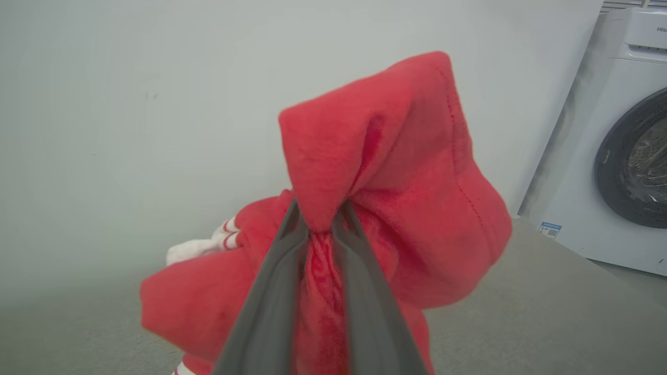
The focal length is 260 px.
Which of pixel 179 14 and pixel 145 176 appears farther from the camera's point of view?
pixel 145 176

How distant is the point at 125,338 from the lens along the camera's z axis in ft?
0.924

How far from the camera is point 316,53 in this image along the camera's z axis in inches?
18.97

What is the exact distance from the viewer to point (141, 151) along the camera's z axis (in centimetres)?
44.0

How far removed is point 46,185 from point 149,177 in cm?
15.7

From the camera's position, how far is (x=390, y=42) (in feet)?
1.730

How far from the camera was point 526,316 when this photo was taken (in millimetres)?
340

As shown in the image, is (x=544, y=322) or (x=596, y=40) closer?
(x=544, y=322)

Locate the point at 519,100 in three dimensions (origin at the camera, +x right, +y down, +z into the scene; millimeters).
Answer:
(524, -221, 693)

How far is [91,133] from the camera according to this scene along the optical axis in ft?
1.317

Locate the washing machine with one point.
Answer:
(620, 172)

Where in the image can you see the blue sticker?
(550, 229)

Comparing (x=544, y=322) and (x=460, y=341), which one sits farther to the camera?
(x=544, y=322)

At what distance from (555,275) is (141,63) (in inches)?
30.45

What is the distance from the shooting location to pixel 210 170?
49.5 cm

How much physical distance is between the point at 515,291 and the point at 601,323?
4.67 inches

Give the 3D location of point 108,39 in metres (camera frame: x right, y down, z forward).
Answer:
(-0.334, -0.211, 0.363)

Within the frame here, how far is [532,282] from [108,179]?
29.24 inches

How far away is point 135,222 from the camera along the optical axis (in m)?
0.483
